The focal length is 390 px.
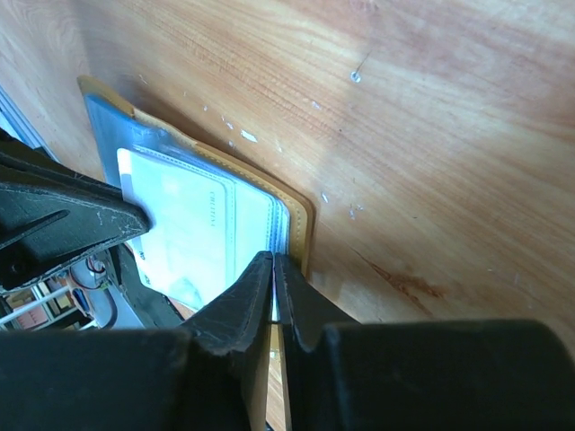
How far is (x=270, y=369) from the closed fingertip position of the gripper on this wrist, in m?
0.099

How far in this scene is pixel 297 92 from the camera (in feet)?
0.366

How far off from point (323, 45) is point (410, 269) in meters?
0.065

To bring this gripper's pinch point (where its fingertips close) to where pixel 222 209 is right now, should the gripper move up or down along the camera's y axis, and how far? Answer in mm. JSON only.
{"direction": "up", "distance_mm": 20}

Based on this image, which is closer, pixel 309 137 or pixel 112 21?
pixel 309 137

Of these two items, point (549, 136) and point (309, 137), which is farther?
point (309, 137)

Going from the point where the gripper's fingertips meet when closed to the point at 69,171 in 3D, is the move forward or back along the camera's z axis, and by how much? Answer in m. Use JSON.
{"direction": "forward", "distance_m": 0.029}

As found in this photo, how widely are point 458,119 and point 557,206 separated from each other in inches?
0.99

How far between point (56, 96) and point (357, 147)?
31.3 cm

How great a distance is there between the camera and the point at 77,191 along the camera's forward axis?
6.71 inches

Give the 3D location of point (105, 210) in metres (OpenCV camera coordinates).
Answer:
(-0.082, -0.002, 0.172)

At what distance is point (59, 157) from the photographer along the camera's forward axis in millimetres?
419

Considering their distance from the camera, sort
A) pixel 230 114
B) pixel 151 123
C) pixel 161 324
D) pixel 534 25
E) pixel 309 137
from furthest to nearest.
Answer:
pixel 161 324, pixel 151 123, pixel 230 114, pixel 309 137, pixel 534 25

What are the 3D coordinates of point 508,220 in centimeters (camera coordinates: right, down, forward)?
(4.7, 0.1, 8.3)

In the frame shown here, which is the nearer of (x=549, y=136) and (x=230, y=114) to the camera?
(x=549, y=136)

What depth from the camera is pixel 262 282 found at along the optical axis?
10.9 cm

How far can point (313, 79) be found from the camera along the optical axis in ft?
0.345

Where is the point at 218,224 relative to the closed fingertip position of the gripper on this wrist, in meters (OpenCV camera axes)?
(-0.019, -0.013, 0.010)

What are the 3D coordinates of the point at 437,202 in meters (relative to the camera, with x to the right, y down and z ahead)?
(0.036, -0.003, 0.093)

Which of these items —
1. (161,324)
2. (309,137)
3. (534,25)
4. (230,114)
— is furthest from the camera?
(161,324)

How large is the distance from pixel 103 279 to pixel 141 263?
0.313 meters

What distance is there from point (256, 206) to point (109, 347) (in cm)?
11.1

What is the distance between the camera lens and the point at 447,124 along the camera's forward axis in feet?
0.272

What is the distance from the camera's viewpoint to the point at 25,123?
49.2cm

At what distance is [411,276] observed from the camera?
110 millimetres

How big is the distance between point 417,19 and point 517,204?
1.69 inches

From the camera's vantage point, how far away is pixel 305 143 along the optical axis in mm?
119
